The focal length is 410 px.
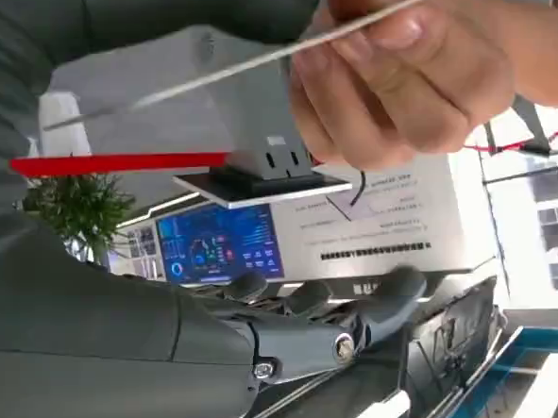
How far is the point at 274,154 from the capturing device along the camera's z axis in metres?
1.25

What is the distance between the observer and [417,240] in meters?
4.74

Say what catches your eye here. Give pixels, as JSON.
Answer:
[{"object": "card", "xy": [248, 64]}]

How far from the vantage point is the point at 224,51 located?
1326 mm

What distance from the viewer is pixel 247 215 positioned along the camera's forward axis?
5747 millimetres

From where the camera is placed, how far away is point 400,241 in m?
4.86

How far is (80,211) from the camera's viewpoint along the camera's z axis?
7.930 ft
